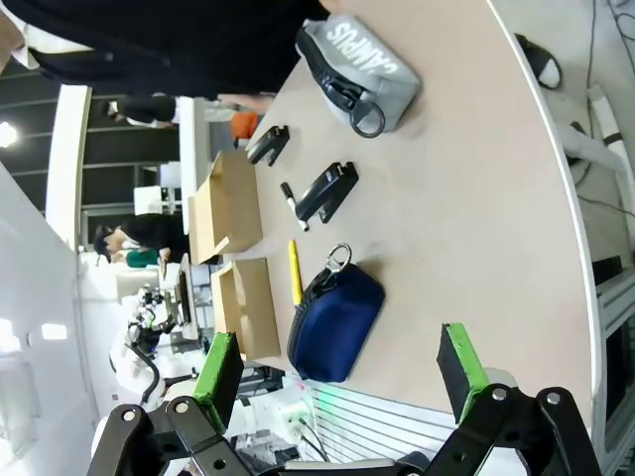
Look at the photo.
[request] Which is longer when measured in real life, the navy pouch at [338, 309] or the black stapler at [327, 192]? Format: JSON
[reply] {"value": "navy pouch"}
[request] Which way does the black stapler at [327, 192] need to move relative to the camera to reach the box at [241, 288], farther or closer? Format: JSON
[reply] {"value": "farther"}
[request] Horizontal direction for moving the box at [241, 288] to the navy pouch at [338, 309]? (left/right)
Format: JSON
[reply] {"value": "right"}
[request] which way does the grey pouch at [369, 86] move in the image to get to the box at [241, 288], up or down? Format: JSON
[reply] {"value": "down"}
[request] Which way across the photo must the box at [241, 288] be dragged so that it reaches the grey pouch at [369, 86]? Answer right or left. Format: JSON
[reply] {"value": "right"}
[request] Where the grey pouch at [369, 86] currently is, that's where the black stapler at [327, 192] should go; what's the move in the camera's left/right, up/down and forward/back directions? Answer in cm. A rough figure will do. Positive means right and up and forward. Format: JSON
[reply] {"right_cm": 4, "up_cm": 9, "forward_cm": -16}
